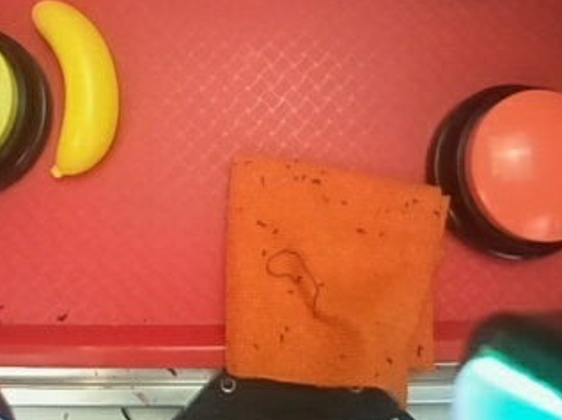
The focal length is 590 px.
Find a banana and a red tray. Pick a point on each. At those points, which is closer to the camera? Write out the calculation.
Banana: pixel (82, 89), depth ≈ 27.7 cm
Red tray: pixel (238, 13), depth ≈ 30.6 cm
Depths: 27.7 < 30.6
Closer to the camera: banana
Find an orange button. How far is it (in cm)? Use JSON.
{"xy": [532, 169], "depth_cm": 26.5}
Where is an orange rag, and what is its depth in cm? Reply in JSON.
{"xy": [328, 279], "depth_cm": 26.7}
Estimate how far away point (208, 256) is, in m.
0.295
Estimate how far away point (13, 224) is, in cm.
29.6
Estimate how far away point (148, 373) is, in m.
0.296
